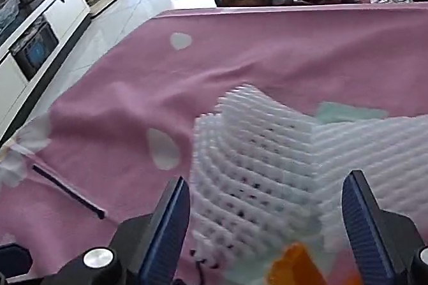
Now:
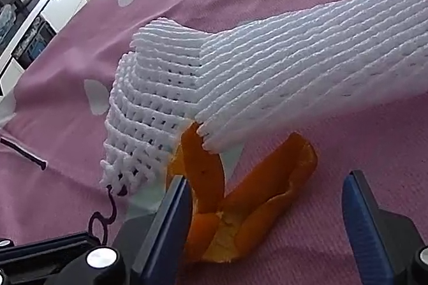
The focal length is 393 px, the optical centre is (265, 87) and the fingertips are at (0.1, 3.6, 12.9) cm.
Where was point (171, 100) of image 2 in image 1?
[274, 181]
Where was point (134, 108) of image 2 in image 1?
[228, 181]
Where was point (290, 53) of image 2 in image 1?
[409, 170]
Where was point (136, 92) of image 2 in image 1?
[229, 163]
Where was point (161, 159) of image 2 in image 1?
[270, 243]
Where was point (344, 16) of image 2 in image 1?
out of view
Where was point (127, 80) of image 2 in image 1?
[213, 146]
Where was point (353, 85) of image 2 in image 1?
out of view
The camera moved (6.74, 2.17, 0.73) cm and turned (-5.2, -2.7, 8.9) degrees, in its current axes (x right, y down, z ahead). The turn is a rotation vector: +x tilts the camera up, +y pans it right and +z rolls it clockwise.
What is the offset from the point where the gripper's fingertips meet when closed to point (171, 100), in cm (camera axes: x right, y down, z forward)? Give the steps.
In image 1: (274, 181)
Lens distortion: small
Without the rotation = (274, 181) rotated by (5.2, 2.7, -8.9) degrees = (304, 140)
Parallax in x = 304 - 171 = 133 px
Pixels from centre = 304 - 265 = 39 px
Depth = (focal length * move right - pixels from centre * move ahead) / parallax = (393 * 6.74 - 39 * 0.73) / 133 = (2648.82 - 28.47) / 133 = 2620.35 / 133 = 19.7 cm
Right of the camera = (x - centre x) * depth / focal length = (171 - 265) * 19.7 / 393 = -4.7 cm
Down from the camera = (y - centre y) * depth / focal length = (100 - 87) * 19.7 / 393 = 0.7 cm
From the fingertips = (right, down, depth) - fingertips = (-4.7, 0.7, 19.7) - (0.1, 3.6, 12.9) = (-4.8, -2.9, 6.8) cm
Would closing now pinch that exact spot? no
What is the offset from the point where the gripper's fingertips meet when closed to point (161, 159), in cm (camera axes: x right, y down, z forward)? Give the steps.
In image 1: (270, 243)
Lens distortion: large, but it has little effect on this depth
Without the rotation = (270, 243) rotated by (5.2, 2.7, -8.9) degrees = (309, 200)
Parallax in x = 309 - 161 = 148 px
Pixels from centre = 309 - 265 = 44 px
Depth = (focal length * move right - pixels from centre * move ahead) / parallax = (393 * 6.74 - 44 * 0.73) / 148 = (2648.82 - 32.12) / 148 = 2616.7 / 148 = 17.7 cm
Right of the camera: about -4.8 cm
Down from the camera: about 3.4 cm
From the fingertips = (right, down, depth) - fingertips = (-4.8, 3.4, 17.7) - (0.1, 3.6, 12.9) = (-4.9, -0.2, 4.8) cm
Would closing now pinch that exact spot? no
